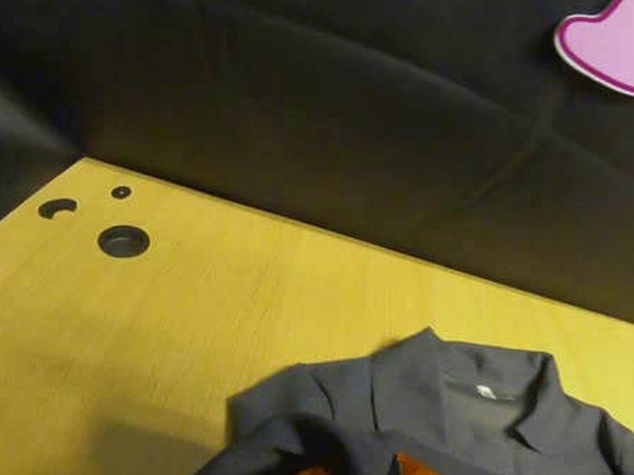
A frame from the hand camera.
Estimate, in the real 3D scene, the distance from point (103, 208) to point (198, 31). 10.2 in
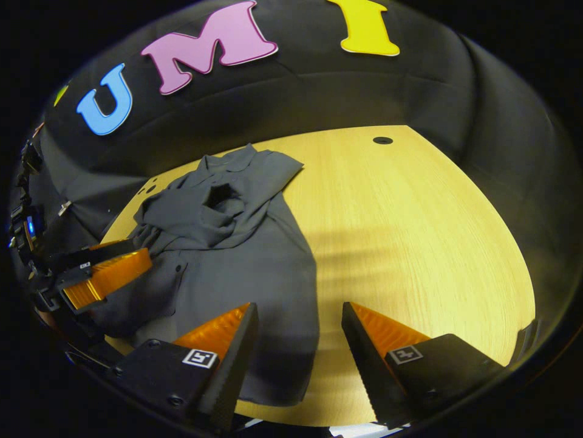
Estimate, in the real 3D scene, the distance from point (286, 295) to point (231, 295). 3.1 in
